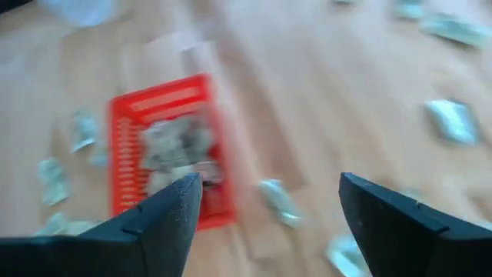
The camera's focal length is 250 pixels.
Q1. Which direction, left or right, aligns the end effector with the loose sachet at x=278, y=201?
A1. Looks like right.

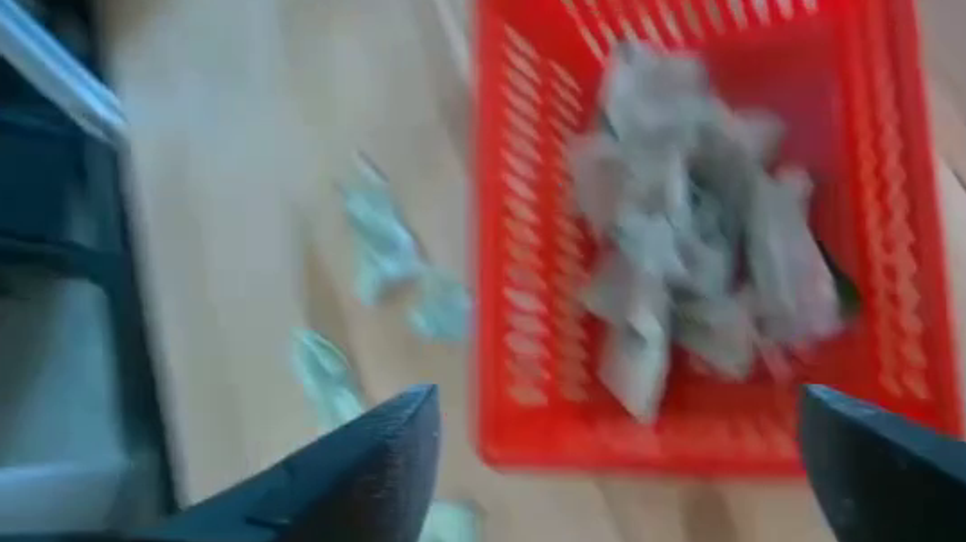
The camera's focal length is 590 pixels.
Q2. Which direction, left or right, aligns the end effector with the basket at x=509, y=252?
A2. Looks like left.

